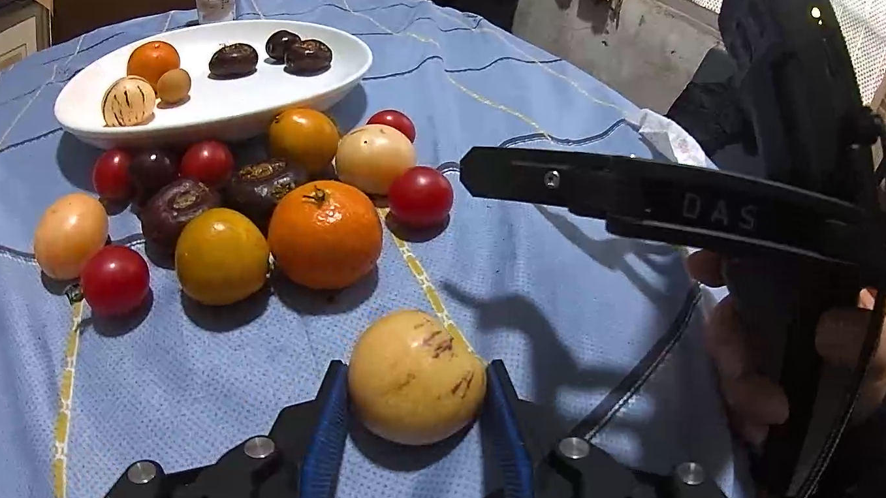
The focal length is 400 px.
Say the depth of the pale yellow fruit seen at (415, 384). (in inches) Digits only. 4.1
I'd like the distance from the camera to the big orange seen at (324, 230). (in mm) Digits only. 139
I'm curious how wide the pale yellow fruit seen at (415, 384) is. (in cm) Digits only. 4.0
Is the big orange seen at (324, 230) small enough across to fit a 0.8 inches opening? no
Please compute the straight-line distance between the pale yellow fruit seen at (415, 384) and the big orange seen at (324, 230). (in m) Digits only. 0.065
